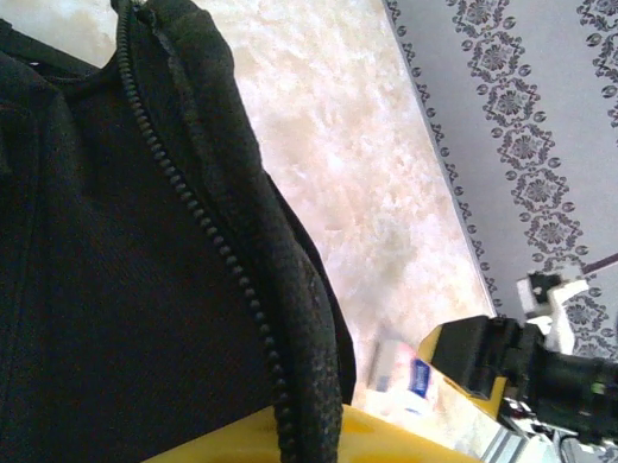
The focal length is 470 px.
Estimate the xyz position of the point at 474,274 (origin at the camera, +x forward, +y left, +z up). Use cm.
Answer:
(60.0, -21.4, -5.6)

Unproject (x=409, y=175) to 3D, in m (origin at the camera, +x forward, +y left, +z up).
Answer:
(0.542, -0.116, 0.064)

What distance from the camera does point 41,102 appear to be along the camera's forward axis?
0.267 metres

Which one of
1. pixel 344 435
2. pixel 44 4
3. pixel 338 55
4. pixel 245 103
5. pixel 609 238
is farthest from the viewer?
pixel 609 238

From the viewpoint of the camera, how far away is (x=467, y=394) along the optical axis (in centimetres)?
36.2

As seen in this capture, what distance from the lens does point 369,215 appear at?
47.8 cm

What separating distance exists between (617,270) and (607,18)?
29.2cm

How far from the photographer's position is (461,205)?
687mm

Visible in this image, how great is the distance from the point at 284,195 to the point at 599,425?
0.947ft

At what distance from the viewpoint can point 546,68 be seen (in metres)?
0.562

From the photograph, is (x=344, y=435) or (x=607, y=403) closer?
(x=344, y=435)

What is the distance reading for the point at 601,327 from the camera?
60.7cm

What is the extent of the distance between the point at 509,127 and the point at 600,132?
0.346 ft

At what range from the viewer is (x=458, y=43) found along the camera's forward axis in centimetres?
61.9

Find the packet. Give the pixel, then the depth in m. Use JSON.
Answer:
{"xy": [408, 376], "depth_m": 0.461}

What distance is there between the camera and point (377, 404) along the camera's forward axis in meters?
0.428

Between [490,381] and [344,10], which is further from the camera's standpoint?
[344,10]

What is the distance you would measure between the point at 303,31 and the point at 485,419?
0.484 m
